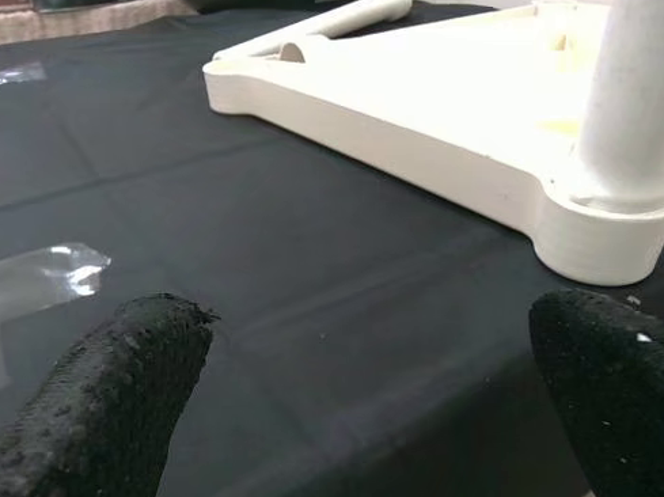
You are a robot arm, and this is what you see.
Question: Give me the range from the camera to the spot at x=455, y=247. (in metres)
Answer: 0.267 m

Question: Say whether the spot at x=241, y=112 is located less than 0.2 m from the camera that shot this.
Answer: no

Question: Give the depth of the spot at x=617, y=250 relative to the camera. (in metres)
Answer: 0.223 m

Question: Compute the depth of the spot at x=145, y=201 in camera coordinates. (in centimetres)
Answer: 31.5 cm

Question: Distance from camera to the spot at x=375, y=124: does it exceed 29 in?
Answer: no

